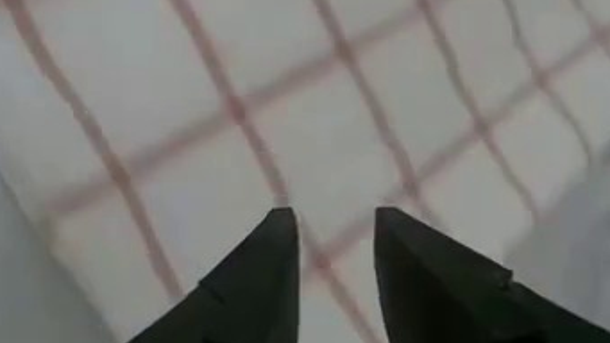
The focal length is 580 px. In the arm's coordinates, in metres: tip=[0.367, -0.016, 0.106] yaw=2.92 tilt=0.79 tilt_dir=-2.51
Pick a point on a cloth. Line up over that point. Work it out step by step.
Cloth: at (256, 9)
Going straight down, the gripper lands at: (132, 252)
Offset right in the image ≈ 0.046 m
Offset up in the image ≈ 0.100 m
Image right, in the arm's axes = (cos(yaw), sin(yaw)) = (cos(2.92), sin(2.92)) = (-0.976, 0.220)
Image up, in the arm's axes = (-sin(yaw), cos(yaw)) = (-0.220, -0.976)
Move = offset right * image right + offset up * image up = 0.046 * (-0.976, 0.220) + 0.100 * (-0.220, -0.976) = (-0.067, -0.087) m
Goal = tip + move = (0.367, -0.016) + (-0.067, -0.087) = (0.300, -0.103) m
Length of the move = sqrt((-0.067)^2 + (-0.087)^2) = 0.110 m
Lined up before the move (within 0.02 m)? 0.110 >= 0.02, so no
